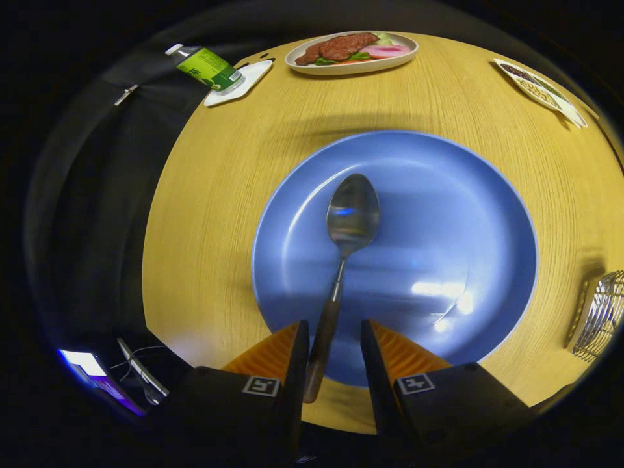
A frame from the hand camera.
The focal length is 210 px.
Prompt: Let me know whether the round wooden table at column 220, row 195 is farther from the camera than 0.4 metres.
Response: No

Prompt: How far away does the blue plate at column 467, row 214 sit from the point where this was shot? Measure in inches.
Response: Around 5 inches

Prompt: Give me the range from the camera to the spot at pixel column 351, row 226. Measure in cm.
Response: Around 14 centimetres

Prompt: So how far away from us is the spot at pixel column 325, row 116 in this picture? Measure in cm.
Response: Around 19 centimetres

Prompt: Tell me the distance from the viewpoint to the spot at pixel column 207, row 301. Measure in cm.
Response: Around 22 centimetres

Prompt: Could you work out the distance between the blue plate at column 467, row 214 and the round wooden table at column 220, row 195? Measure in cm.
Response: Around 25 centimetres

